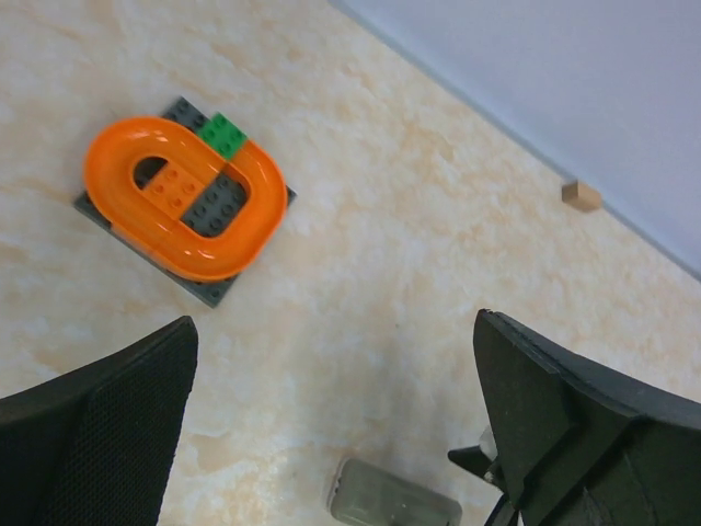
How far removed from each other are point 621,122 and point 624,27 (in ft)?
0.44

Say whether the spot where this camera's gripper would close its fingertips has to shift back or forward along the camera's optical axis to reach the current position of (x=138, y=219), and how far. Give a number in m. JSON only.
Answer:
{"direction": "forward", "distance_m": 0.186}

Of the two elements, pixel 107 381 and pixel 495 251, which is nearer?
pixel 107 381

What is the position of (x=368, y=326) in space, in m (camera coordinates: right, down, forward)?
(0.017, 0.059, 0.448)

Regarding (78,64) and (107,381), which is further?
(78,64)

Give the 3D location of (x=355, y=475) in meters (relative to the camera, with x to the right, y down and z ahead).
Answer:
(0.004, 0.180, 0.401)

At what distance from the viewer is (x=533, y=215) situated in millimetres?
614

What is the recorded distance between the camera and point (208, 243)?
35.7 cm

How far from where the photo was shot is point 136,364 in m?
0.10

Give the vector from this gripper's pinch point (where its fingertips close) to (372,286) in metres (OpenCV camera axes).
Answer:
(0.024, 0.004, 0.312)

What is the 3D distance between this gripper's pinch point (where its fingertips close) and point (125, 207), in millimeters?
248

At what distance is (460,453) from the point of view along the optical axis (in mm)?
418

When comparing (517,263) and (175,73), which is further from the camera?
(517,263)

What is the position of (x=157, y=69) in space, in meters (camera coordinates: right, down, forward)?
(-0.164, -0.164, 0.397)

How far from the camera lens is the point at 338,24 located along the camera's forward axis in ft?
1.69

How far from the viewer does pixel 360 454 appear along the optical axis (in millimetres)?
415

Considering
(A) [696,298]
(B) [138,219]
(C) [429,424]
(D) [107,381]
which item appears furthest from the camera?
(A) [696,298]

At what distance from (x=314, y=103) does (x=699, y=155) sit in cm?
48.8

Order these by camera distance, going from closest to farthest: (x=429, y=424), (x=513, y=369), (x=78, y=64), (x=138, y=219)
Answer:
(x=513, y=369), (x=138, y=219), (x=78, y=64), (x=429, y=424)

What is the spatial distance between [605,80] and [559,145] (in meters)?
0.12

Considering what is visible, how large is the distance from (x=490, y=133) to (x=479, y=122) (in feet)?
0.07

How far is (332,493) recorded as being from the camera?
15.53 inches

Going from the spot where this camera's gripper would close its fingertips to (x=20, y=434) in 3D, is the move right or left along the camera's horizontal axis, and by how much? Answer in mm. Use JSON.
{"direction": "left", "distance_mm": 41}

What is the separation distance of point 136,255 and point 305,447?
205 millimetres

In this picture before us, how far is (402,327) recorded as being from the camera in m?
0.47

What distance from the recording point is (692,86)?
513 millimetres

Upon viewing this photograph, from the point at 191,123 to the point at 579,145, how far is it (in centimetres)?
50.4
